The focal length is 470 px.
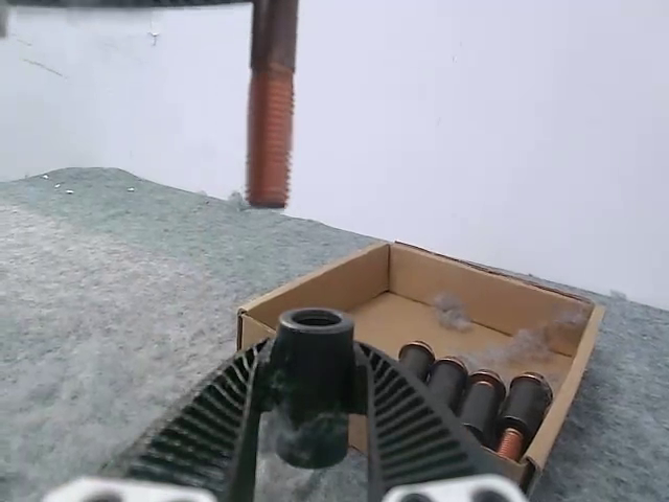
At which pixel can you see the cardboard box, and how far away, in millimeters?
(315, 292), 315 millimeters

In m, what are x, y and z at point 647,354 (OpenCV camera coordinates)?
(0.214, 0.071, 0.319)

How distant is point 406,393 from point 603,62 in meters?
0.35

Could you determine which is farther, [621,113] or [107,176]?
[107,176]

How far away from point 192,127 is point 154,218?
0.13m

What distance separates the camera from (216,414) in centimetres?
9.9

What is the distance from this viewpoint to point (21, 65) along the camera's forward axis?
2.277 ft

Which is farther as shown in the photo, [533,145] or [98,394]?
[533,145]

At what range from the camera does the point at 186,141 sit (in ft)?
1.92

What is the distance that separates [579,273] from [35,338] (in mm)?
422

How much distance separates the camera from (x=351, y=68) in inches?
17.44

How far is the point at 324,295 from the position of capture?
325mm

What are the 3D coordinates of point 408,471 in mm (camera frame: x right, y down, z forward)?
(14, 39, 83)

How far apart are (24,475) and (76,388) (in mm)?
57

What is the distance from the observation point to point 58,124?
2.300ft

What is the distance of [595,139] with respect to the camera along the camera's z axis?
37.2 cm

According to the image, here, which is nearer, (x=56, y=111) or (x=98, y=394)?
(x=98, y=394)

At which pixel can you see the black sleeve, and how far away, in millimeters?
(312, 350), 115 millimeters

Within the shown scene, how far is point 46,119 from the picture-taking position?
2.329 ft
